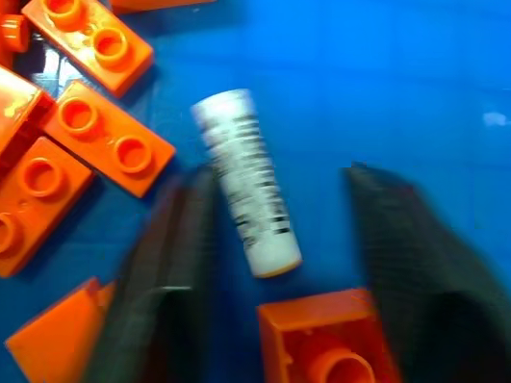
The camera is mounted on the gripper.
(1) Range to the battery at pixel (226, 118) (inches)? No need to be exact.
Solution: 4 inches.
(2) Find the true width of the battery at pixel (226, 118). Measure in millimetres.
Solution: 14 millimetres.
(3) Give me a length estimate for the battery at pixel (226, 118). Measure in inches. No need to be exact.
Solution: 2 inches.
